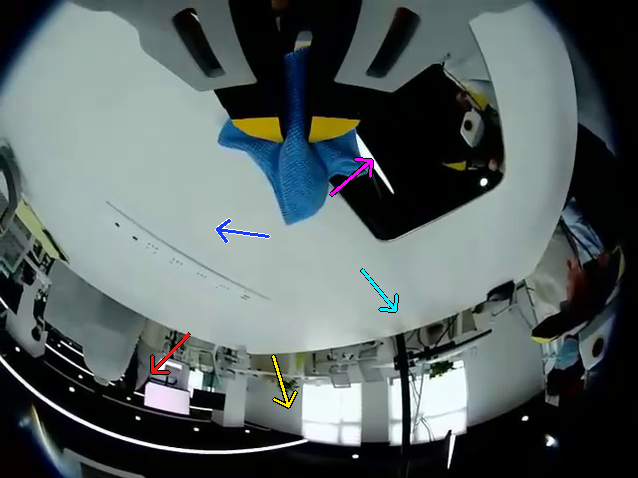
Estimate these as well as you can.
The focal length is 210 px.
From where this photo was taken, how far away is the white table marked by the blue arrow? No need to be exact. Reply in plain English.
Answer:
Somewhere near 207 mm.
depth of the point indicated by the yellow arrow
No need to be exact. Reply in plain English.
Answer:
Depth: 4077 mm.
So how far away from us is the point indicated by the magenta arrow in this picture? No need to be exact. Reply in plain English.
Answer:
Depth: 140 mm.
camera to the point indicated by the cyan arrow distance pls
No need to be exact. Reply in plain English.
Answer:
It's 387 mm away.
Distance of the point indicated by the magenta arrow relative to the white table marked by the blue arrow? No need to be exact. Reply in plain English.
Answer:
My estimate is 161 mm.
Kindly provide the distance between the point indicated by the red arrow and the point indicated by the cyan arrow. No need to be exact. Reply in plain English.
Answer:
Close to 2413 mm.
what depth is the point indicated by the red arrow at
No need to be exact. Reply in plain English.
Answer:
It's roughly 1374 mm from the lens.
